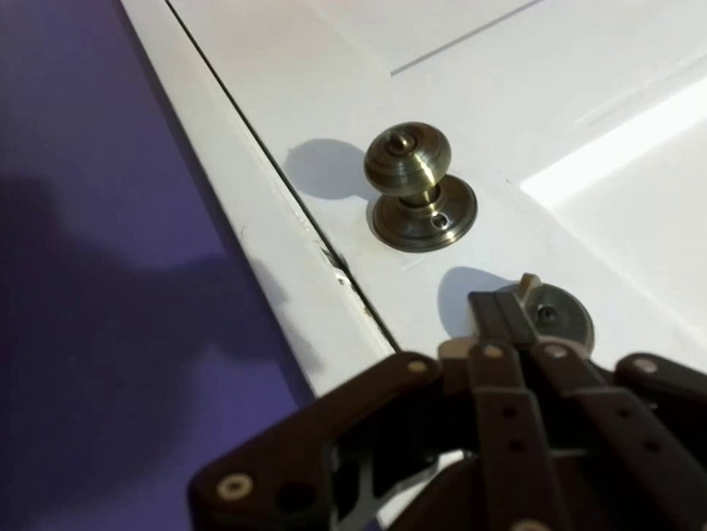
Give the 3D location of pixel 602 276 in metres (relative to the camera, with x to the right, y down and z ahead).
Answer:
(0.137, 0.006, 0.290)

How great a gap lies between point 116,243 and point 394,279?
22.6 cm

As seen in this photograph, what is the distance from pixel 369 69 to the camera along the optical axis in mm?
483

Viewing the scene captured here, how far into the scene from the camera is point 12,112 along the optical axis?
23.38 inches

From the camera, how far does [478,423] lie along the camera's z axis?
0.093m

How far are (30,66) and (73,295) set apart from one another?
15.62 inches

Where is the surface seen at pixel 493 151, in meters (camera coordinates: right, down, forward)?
(0.100, -0.081, 0.380)

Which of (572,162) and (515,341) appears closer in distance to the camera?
(515,341)

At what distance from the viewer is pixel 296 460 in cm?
9.2

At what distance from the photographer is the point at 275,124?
18.16 inches

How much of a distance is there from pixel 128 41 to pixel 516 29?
432mm

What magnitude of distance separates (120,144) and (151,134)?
30mm

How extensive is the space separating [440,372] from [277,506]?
52 millimetres

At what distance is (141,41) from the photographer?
0.615m

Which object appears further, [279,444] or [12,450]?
[12,450]

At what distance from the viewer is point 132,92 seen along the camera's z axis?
55.5 cm

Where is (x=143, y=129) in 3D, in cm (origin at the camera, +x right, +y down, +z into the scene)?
(-19.0, -12.4, 50.9)

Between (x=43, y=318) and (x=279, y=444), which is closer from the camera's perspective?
(x=279, y=444)

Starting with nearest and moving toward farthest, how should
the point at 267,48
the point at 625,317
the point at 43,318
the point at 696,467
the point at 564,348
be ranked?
the point at 696,467, the point at 564,348, the point at 625,317, the point at 43,318, the point at 267,48

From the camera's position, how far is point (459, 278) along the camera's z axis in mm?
315

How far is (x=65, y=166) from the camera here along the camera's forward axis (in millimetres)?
504

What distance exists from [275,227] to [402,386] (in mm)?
260

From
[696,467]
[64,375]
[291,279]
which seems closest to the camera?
[696,467]
